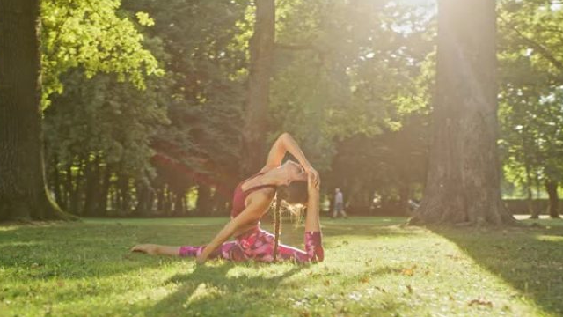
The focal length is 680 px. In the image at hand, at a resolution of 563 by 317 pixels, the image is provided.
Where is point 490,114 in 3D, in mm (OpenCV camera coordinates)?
(6007, -1252, 19558)

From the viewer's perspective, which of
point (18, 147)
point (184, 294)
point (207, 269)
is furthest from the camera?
point (18, 147)

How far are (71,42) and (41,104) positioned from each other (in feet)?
11.3

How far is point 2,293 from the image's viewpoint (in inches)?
244

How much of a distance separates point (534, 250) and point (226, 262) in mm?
6223

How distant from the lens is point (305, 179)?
853 centimetres

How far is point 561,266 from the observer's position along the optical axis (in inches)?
378

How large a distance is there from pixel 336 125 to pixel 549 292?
1291 inches

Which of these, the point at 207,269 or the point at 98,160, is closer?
the point at 207,269

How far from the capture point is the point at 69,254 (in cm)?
1026

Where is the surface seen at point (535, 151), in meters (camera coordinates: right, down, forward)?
(19.24, -0.50, 51.58)

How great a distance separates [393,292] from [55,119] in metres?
34.3

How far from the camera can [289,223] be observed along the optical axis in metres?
24.8

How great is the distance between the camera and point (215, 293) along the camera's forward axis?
20.5ft

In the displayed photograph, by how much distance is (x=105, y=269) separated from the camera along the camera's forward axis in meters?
8.10

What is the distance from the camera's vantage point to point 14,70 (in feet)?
63.8

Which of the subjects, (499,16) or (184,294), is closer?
(184,294)

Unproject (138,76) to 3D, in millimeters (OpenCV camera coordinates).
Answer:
(-5332, -3068, 25255)

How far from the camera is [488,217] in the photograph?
18.9m

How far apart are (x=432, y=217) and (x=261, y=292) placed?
48.6 feet

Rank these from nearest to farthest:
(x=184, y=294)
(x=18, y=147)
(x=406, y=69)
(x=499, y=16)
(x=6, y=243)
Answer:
1. (x=184, y=294)
2. (x=6, y=243)
3. (x=18, y=147)
4. (x=499, y=16)
5. (x=406, y=69)

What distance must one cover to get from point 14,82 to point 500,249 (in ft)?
46.5

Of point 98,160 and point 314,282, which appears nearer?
point 314,282
